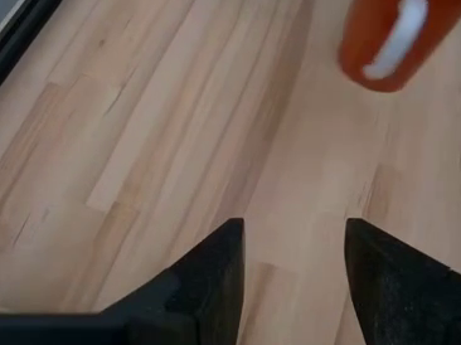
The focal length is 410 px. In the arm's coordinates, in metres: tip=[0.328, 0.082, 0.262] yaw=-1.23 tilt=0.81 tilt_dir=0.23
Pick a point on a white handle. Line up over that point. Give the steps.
White handle: at (411, 19)
Going straight down, the gripper lands at: (241, 330)
Error right in the image ≈ 0.109 m
Error up in the image ≈ 0.201 m
Image right, in the arm's axes = (cos(yaw), sin(yaw)) = (cos(-1.23), sin(-1.23)) = (0.334, -0.942)
Image up, in the arm's axes = (-sin(yaw), cos(yaw)) = (0.942, 0.334)
Move = error right × image right + error up × image up = 0.109 × (0.334, -0.942) + 0.201 × (0.942, 0.334) = (0.226, -0.036) m
Goal = tip + move = (0.328, 0.082) + (0.226, -0.036) = (0.554, 0.046) m
Length of the move = √(0.226² + (-0.036)²) = 0.229 m
Lined up before moving (within 0.02 m)? 0.229 ≥ 0.02, so no
